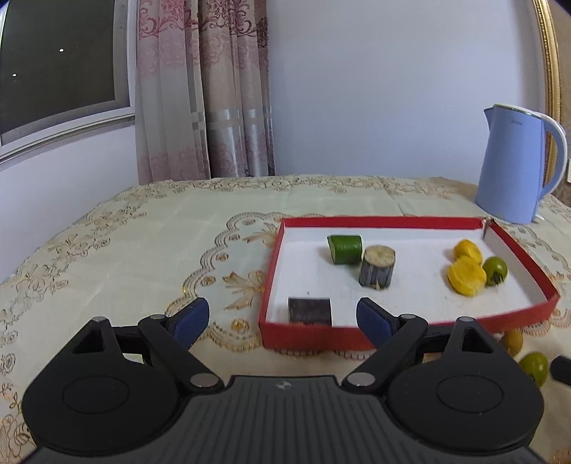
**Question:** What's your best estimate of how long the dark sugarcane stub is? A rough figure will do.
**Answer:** 32 mm.

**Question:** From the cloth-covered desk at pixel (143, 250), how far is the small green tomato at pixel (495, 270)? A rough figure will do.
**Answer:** 464 mm.

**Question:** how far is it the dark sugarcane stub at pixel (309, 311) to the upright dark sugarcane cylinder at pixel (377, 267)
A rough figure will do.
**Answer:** 90 mm.

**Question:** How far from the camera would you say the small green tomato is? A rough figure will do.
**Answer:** 228 mm.

